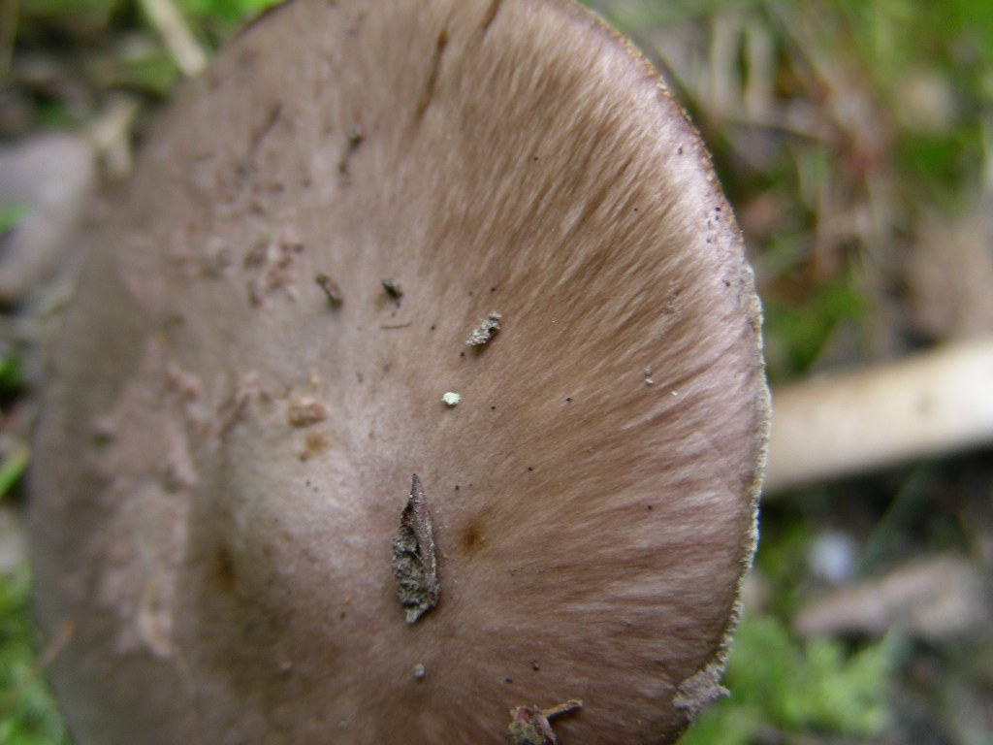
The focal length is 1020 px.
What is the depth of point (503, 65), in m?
0.082
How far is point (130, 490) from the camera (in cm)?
10.3
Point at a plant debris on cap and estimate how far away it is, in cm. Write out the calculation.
Location: (415, 557)
Opposite edges: (415, 473), (415, 619)
Size in the image = 619 - 473 = 146 px
True size ≈ 1.2 cm
Distance = focal length × true size / size in the image = 1020 × 1.2 / 146 = 8.4 cm
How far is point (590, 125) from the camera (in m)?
0.078
